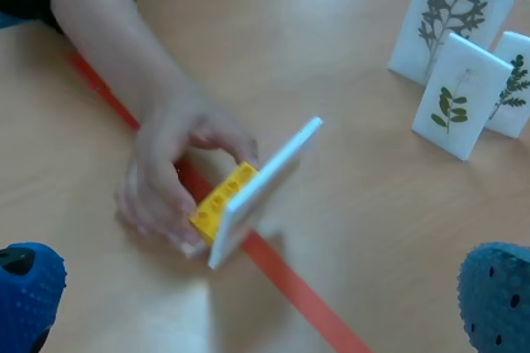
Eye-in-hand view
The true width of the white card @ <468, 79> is 0.060 metres.
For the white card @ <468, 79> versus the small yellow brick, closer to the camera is the small yellow brick.
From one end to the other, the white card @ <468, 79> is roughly 0.093 metres.
